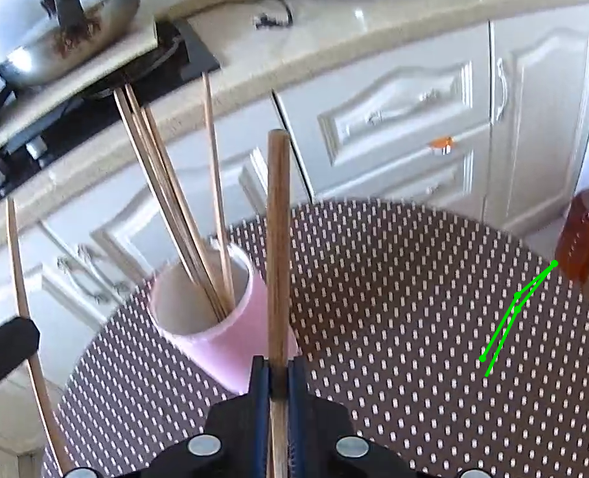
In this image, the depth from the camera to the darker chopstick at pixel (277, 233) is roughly 12.8 centimeters.
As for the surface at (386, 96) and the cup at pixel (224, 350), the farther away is the surface at (386, 96).
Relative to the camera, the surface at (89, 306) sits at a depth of 67.7 centimeters.
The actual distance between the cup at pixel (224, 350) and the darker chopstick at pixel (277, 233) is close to 15.2 centimeters.
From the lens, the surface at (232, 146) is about 57.0 centimeters away.
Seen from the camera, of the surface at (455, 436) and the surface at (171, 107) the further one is the surface at (171, 107).
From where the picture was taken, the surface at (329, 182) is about 68.3 centimeters away.
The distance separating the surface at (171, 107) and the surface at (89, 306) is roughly 41.0 centimeters.
